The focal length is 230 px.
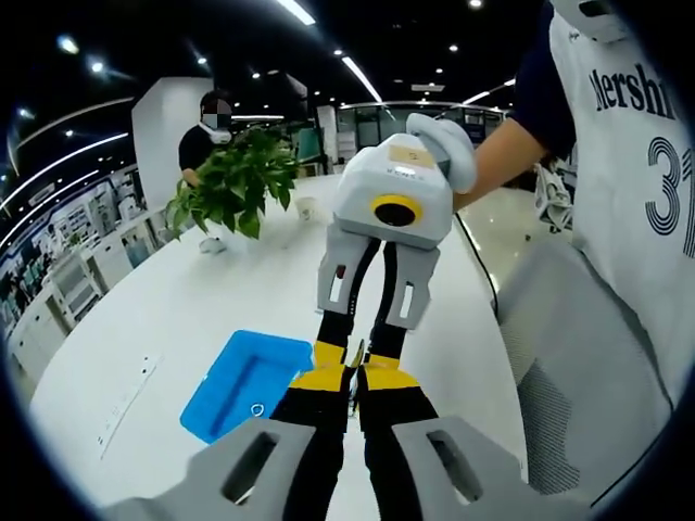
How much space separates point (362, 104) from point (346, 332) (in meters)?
6.540

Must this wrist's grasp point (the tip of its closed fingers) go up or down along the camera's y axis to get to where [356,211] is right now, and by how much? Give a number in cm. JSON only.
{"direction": "up", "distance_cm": 8.8}

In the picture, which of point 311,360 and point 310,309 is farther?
point 310,309

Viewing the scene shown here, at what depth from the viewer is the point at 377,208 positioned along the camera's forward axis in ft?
0.393

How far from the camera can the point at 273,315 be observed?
39.0 centimetres

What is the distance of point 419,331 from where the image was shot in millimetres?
328

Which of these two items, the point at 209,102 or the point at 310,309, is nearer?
the point at 310,309

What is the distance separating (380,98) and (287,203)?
6.048 meters

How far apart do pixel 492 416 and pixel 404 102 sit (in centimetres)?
652.4

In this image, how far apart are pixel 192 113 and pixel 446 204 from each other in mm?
3825

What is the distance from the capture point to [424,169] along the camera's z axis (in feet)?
0.350

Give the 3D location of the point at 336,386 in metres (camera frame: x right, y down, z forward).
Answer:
(-0.007, 0.054, 0.088)

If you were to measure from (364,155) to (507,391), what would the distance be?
1.017 feet

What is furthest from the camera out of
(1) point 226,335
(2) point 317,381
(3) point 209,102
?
(3) point 209,102

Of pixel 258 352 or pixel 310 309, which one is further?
pixel 310 309

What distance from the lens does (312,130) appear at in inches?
60.67

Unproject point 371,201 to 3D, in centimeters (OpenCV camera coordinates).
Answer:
(1.1, -3.2, 11.8)

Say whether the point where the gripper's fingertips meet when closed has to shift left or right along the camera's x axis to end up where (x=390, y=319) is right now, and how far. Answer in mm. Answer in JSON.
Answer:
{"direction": "right", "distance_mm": 22}

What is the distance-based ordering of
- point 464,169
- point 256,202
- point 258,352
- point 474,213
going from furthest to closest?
point 474,213 > point 256,202 > point 258,352 > point 464,169

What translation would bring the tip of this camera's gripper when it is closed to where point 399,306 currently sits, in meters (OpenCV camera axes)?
(0.029, -0.028, 0.035)

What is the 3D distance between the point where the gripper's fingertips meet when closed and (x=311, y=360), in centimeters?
17.0

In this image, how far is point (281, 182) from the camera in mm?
527

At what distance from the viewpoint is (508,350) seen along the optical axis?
284mm

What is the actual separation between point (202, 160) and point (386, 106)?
5.584 meters

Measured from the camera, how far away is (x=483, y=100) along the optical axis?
4132 mm

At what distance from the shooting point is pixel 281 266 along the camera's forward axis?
53.6 centimetres

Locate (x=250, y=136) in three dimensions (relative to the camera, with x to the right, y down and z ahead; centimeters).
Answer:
(-26.3, -32.8, 49.2)
